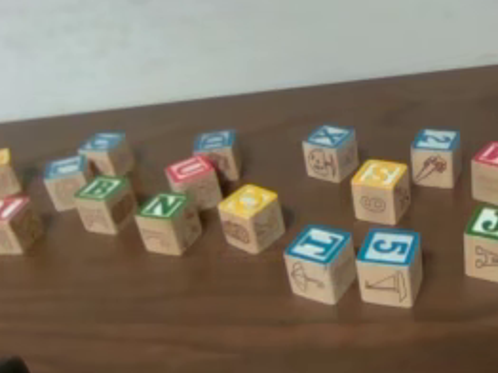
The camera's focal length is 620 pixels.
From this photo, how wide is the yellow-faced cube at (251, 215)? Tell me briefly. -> 3.9 cm or so.
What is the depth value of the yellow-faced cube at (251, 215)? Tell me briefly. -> Maybe 38.5 cm.
